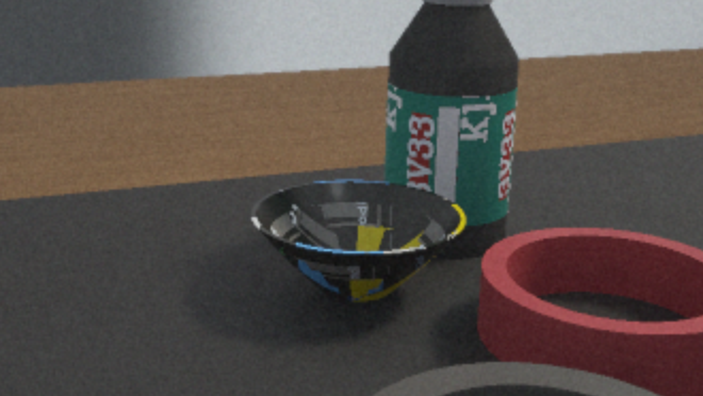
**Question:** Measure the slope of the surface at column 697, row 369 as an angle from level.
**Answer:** 90°

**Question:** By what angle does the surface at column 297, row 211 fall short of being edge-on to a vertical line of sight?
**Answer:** 40°

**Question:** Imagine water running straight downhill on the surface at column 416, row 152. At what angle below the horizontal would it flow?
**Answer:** 90°

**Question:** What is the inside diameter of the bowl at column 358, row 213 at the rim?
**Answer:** 3 inches

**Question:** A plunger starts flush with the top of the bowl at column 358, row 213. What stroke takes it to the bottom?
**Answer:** 1 inch

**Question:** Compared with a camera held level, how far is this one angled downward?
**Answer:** 19°

